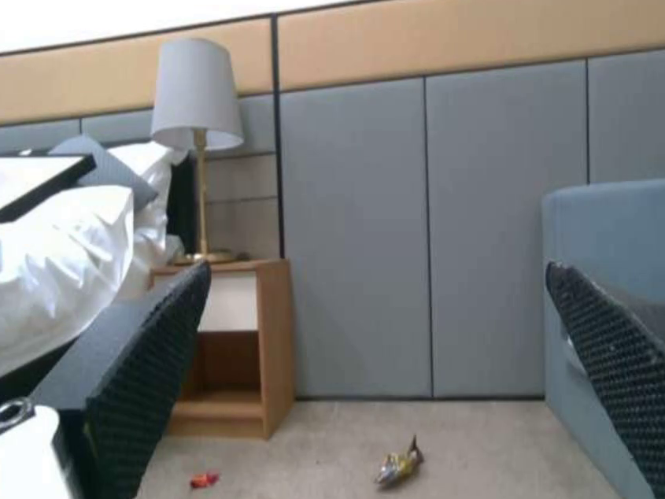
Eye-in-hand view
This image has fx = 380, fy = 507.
Point [382, 454] has a depth from the camera of 105.0 cm.
Of point [275, 497] and point [600, 3], the one sitting further away is point [600, 3].
The camera sees point [652, 95] at a depth of 119.0 cm.
Along the camera's viewing axis, point [552, 242] is 115.7 cm out.
